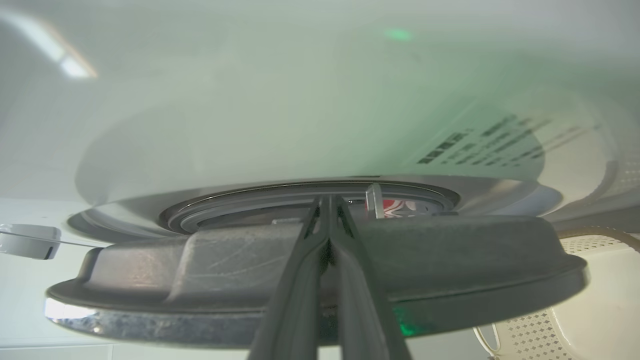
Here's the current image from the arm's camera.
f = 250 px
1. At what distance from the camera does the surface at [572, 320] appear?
37.4 centimetres.
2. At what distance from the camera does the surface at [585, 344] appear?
35.0 centimetres.
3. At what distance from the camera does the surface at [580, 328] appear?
36.3 centimetres.
